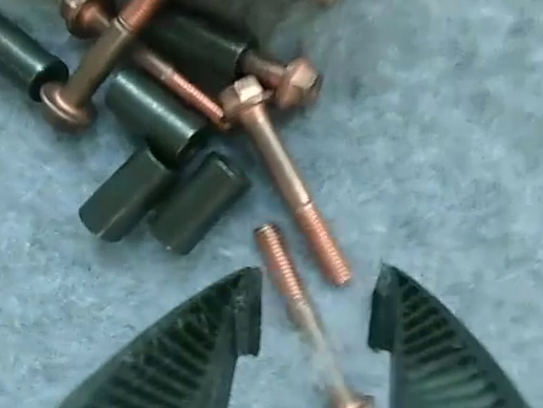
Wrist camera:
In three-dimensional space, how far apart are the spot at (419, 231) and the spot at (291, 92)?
6.2 centimetres
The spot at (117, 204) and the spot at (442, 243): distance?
10.8 centimetres
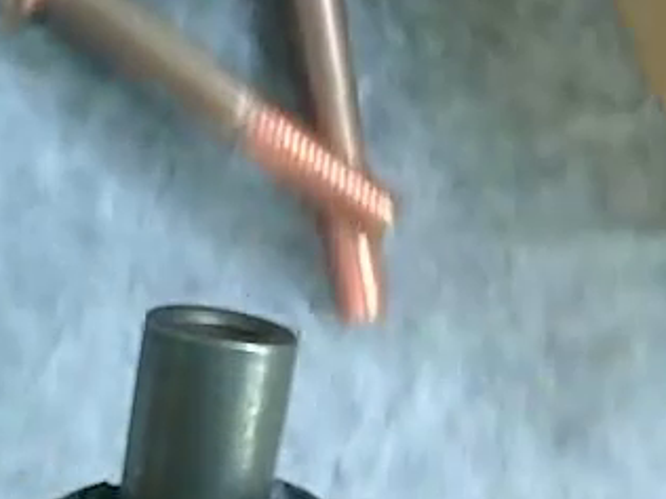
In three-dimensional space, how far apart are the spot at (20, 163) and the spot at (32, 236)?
1.2 centimetres
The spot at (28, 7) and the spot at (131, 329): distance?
5.4 centimetres
